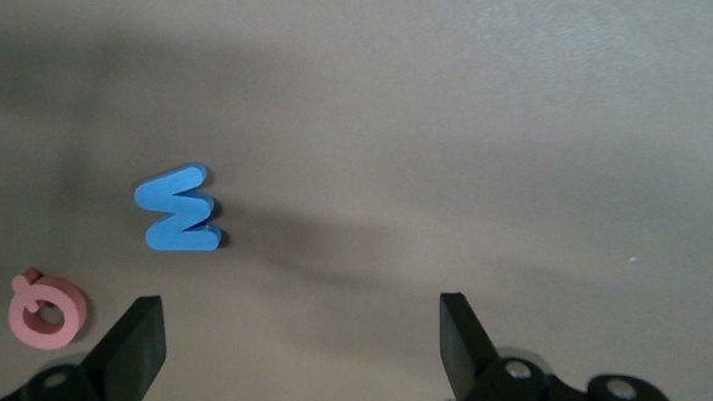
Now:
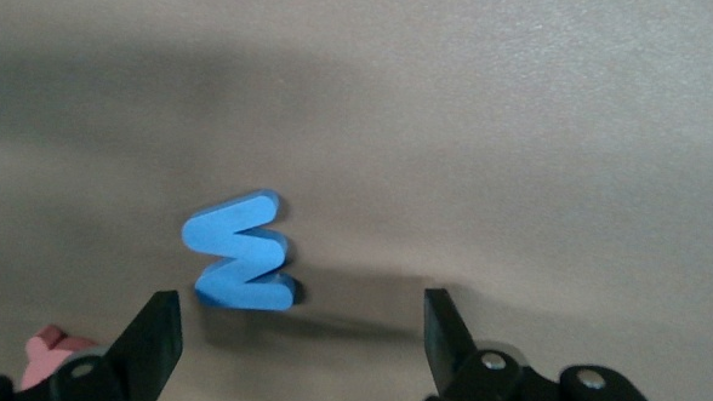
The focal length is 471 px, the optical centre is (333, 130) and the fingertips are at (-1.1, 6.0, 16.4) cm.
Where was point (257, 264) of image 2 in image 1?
[190, 217]
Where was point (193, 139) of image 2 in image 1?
[133, 120]
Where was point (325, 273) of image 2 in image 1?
[244, 223]
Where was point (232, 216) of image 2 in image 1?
[170, 182]
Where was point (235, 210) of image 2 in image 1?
[173, 178]
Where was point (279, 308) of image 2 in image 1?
[207, 249]
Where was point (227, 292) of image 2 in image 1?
[169, 239]
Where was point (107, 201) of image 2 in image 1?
[74, 173]
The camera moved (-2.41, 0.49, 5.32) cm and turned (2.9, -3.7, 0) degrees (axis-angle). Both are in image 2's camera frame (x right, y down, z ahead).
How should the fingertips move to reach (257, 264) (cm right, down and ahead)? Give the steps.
In image 1: (190, 217)
Lens distortion: small
With the camera's turn undone = (190, 217) rotated by (-2.9, 3.7, 0) degrees = (221, 240)
Disparity in x = 221 - 257 = -36 px
Pixels from centre = 221 - 333 = -112 px
Depth = (focal length × move right - pixels from centre × move ahead) / disparity = (471 × (-2.41) - (-112) × 5.32) / (-36) = (-1135.11 - (-595.84)) / (-36) = -539.27 / (-36) = 15.0 cm
Right of the camera = (x - centre x) × depth / focal length = (257 - 333) × 15.0 / 471 = -2.4 cm
Down from the camera = (y - centre y) × depth / focal length = (264 - 130) × 15.0 / 471 = 4.3 cm
Offset = (right, down, depth) - fingertips = (-2.4, 4.3, 15.0) - (-1.1, 6.0, 16.4) = (-1.3, -1.7, -1.4) cm
Between the fingers? no
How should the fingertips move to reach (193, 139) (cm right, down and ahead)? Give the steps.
In image 1: (133, 120)
Lens distortion: small, but there's too little parallax to triangulate reliably
Depth ≈ 15.2 cm
Right of the camera = (x - centre x) × depth / focal length = (193 - 333) × 15.2 / 471 = -4.5 cm
Down from the camera = (y - centre y) × depth / focal length = (139 - 130) × 15.2 / 471 = 0.3 cm
Offset = (right, down, depth) - fingertips = (-4.5, 0.3, 15.2) - (-1.1, 6.0, 16.4) = (-3.4, -5.7, -1.2) cm
Between the fingers? no
